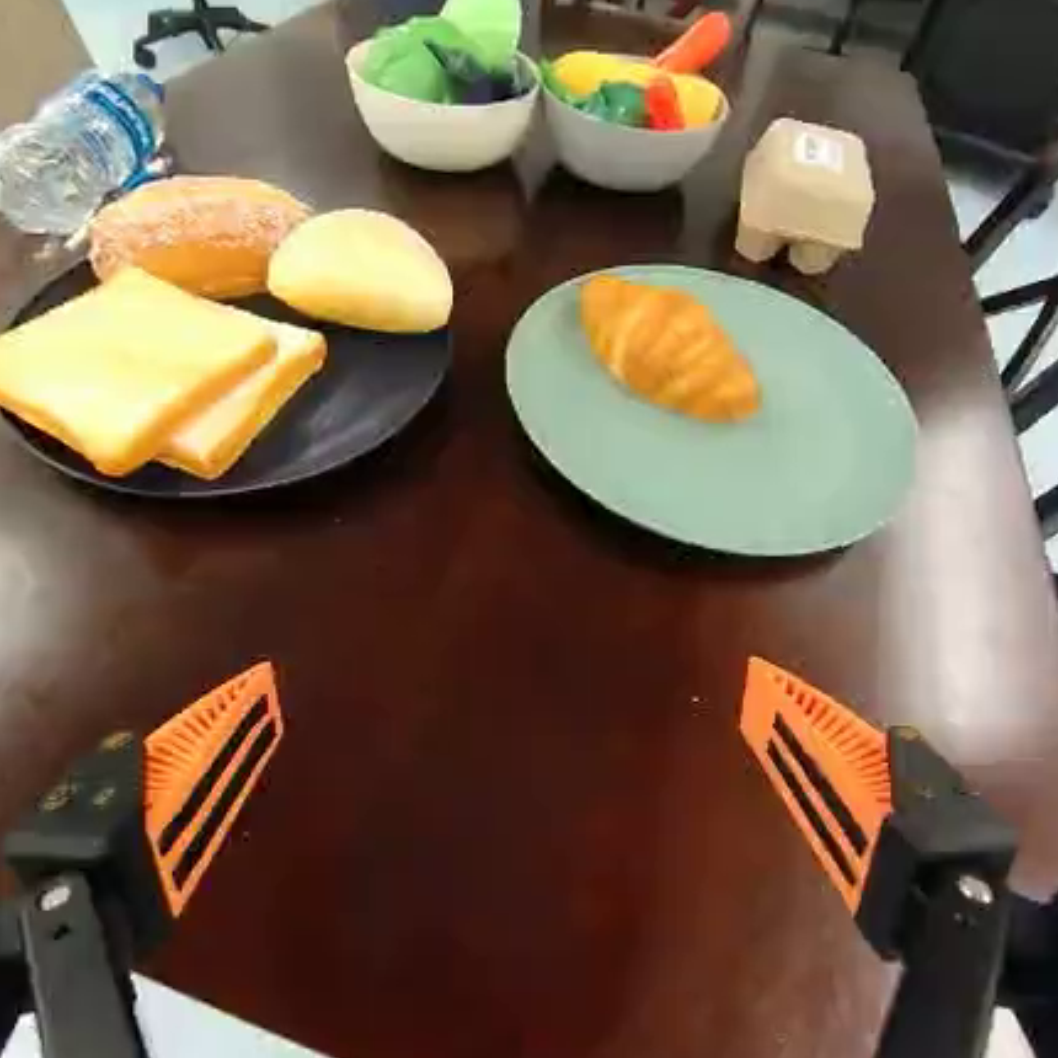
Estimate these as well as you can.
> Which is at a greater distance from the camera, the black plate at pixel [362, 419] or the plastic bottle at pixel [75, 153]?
The plastic bottle
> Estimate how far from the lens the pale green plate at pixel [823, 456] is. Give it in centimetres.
35.4 centimetres
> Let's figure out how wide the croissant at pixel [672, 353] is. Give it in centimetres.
6.6 centimetres
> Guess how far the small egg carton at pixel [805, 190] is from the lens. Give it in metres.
0.442 metres
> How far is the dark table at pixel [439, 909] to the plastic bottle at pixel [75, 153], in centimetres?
52.0 centimetres
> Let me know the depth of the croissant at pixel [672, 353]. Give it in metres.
0.353 metres
